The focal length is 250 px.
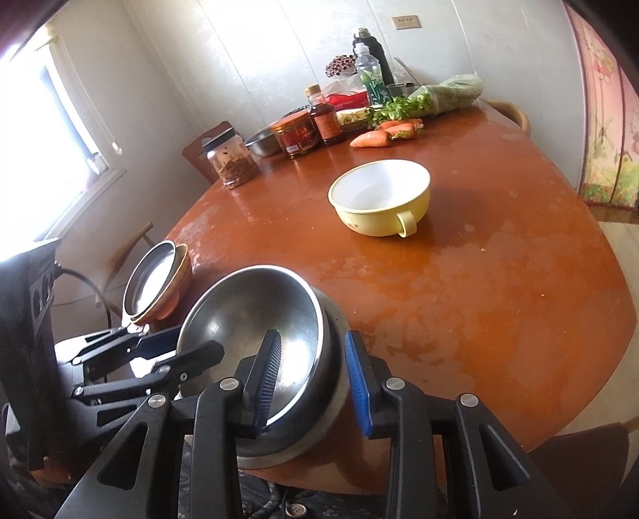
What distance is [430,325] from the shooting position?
6.79 inches

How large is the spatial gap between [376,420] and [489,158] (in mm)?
401

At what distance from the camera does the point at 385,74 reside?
0.56 m

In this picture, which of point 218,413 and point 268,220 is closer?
point 218,413

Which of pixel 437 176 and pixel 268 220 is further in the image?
pixel 268 220

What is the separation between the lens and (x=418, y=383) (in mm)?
148

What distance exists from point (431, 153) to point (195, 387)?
44.2cm

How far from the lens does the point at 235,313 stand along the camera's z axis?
190 millimetres

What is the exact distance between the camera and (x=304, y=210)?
35.3 cm

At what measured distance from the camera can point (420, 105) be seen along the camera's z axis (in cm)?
40.9

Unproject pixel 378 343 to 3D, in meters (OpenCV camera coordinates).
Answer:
(0.049, 0.055, 0.180)

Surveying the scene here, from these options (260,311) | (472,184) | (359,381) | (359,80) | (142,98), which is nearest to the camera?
(359,381)

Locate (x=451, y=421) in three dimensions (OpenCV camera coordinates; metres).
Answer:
(0.045, 0.050, 0.062)

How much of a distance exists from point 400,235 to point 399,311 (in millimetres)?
79

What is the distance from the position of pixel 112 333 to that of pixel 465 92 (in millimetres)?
796

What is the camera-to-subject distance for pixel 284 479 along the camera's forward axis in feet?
0.42

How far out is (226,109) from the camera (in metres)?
1.18
